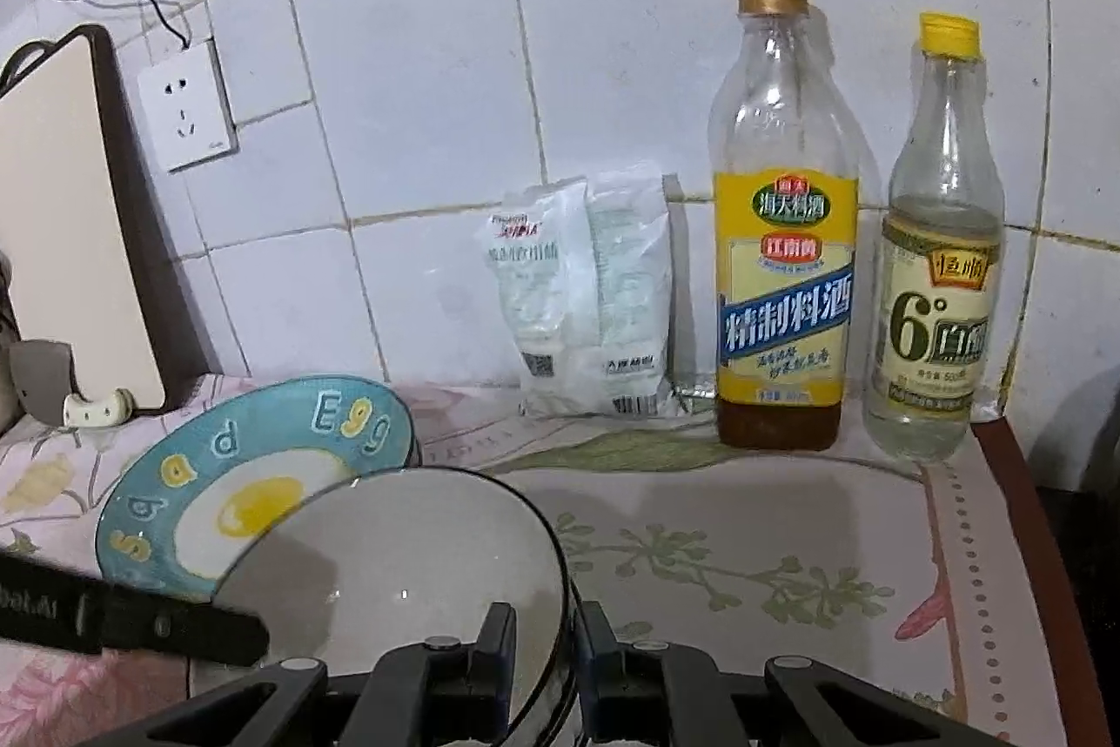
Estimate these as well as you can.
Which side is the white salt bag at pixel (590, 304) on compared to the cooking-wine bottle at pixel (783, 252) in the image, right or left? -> left
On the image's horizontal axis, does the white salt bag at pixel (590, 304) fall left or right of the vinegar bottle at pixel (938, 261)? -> left
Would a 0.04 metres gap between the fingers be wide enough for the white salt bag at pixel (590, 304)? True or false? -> False.
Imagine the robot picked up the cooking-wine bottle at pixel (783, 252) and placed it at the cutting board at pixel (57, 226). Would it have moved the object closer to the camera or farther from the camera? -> farther
